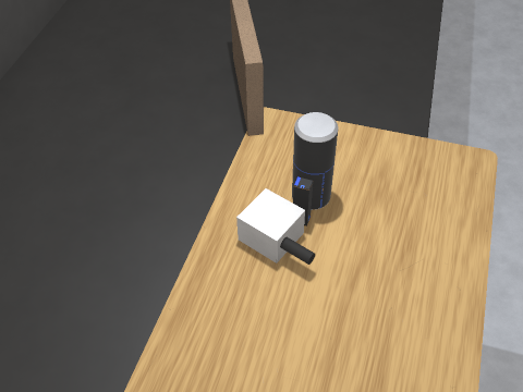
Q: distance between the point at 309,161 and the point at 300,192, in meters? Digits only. 0.040
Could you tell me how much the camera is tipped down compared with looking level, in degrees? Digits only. 49
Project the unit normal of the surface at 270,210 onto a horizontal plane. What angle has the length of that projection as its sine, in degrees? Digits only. 0
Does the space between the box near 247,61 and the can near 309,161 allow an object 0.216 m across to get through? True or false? False.
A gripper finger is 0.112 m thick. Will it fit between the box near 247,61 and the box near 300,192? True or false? True.
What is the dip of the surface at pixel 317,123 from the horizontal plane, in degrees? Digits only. 0
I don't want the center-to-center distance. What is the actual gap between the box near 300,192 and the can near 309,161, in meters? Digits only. 0.009
